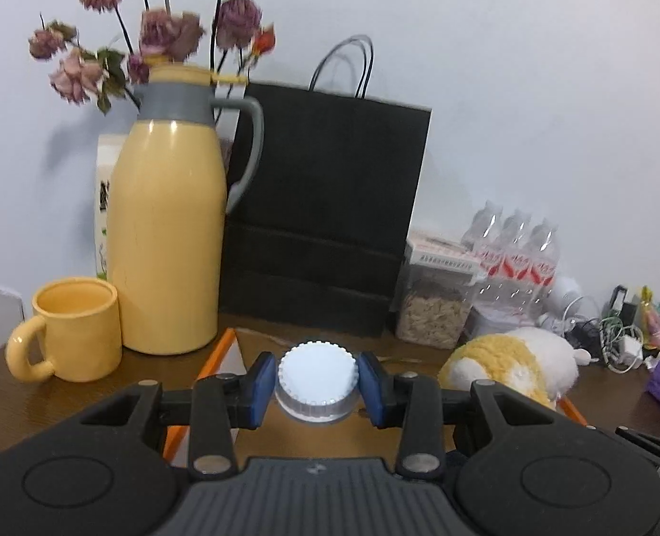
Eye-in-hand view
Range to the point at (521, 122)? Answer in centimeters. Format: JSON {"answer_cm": 52.6}
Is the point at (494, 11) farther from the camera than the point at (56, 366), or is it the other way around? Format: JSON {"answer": "point at (494, 11)"}
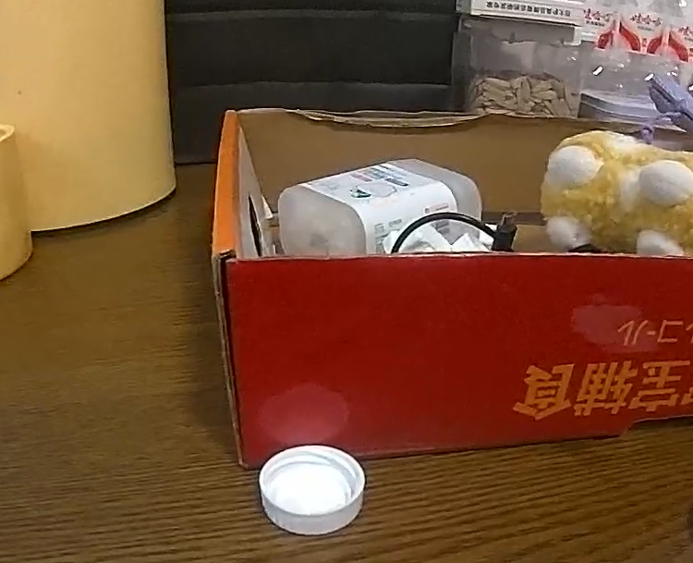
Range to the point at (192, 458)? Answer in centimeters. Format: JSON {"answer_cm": 21.4}
